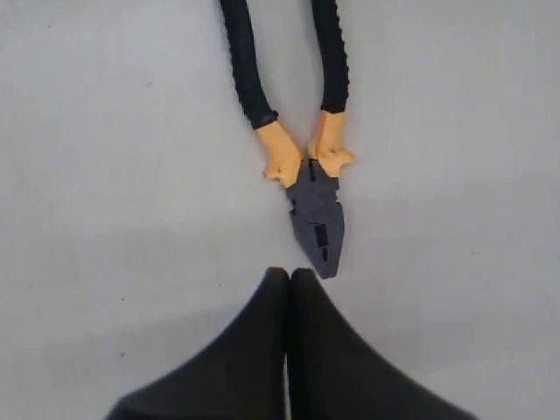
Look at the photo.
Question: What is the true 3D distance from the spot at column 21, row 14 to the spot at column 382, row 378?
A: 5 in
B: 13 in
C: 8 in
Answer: C

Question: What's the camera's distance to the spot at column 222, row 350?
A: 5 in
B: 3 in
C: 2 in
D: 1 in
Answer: B

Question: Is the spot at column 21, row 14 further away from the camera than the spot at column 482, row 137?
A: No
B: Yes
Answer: A

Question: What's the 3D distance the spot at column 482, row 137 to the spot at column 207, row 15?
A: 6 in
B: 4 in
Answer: A

